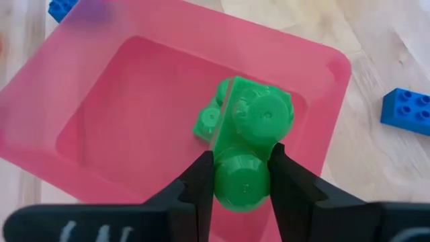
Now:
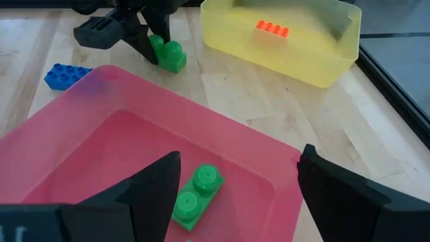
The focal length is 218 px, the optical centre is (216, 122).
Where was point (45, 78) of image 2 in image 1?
[49, 11]
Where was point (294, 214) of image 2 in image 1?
[332, 121]
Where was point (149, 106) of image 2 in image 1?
[161, 26]
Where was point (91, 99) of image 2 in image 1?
[97, 25]
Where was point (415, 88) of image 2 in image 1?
out of view
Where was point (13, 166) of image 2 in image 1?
[40, 99]
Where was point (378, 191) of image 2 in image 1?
on the gripper
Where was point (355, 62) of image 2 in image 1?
out of view
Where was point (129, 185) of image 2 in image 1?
on the gripper
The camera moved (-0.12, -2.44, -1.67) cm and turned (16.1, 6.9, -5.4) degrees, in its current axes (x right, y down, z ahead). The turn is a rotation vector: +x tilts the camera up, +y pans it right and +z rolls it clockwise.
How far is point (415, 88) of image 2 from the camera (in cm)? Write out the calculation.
In image 1: out of view, so can't triangulate
Depth by eye: about 178.8 cm
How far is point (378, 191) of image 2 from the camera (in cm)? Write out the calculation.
In image 1: it moves with the camera, so can't triangulate
Depth by eye: about 6.4 cm
